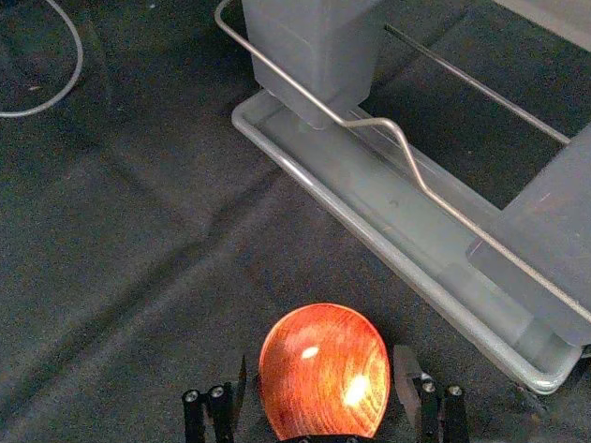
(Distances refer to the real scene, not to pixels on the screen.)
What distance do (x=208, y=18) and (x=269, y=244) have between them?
0.221 meters

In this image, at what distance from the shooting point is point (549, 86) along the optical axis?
0.279 m

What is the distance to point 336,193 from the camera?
0.233 m

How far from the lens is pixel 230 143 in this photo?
26.3 cm

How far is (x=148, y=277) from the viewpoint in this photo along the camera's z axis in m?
0.222

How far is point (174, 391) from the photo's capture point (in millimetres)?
195

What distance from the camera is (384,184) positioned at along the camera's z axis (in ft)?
0.771

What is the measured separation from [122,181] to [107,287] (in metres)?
0.075

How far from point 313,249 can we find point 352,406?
0.296ft

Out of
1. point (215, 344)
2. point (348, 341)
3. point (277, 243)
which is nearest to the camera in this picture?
point (348, 341)

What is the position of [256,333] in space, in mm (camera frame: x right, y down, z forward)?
(-22, 63, 205)

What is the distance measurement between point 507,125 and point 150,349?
28.5cm

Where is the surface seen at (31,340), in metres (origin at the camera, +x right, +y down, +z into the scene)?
(-0.152, 0.069, 0.210)

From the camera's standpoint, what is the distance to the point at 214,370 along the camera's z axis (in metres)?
0.198

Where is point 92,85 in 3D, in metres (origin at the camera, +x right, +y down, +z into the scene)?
(-0.162, -0.108, 0.291)

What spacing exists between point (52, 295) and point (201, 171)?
0.390ft

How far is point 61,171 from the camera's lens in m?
0.258

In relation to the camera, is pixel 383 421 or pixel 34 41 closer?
pixel 383 421

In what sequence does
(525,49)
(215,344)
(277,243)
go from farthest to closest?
(525,49), (277,243), (215,344)

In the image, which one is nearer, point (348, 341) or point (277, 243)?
point (348, 341)

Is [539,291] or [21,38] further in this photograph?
[21,38]

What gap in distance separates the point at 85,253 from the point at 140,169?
6.6cm

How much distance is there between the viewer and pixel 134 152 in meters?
0.263
